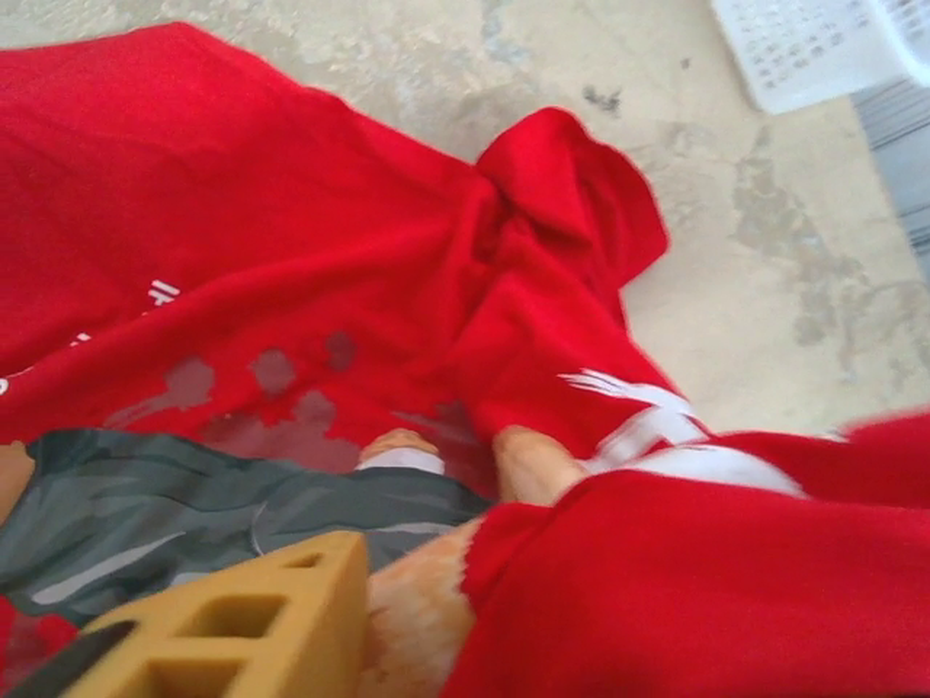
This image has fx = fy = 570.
In the image, to point at the basket at <805, 51>, up or down for the end effector?
Answer:
In the picture, up.
How much more forward travel do the fingers need to be level with the basket at <805, 51>? A rough figure will do.
Answer:
Close to 14 inches.
Say whether the red cloth at <657, 585> is less than 1.9 inches from the pincer tips. Yes or no?
Answer:
yes
Is the gripper currently to the right of the basket at <805, 51>, so that it must move left? Yes or no?
Answer:
no
